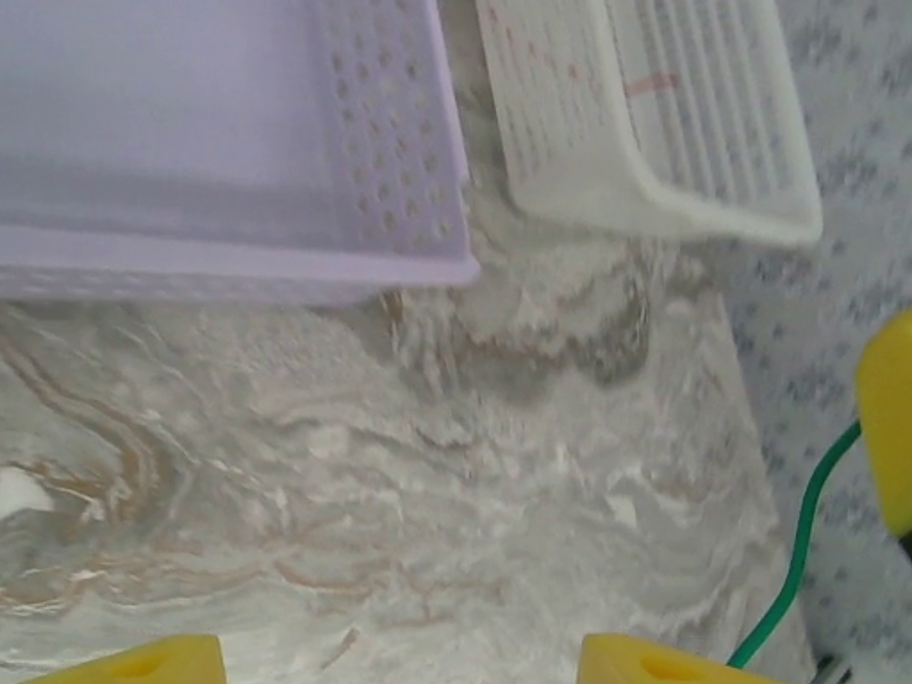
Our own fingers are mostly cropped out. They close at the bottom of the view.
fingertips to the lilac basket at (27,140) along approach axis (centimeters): 21
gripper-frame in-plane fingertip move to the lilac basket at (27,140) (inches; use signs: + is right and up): [-5, 2]
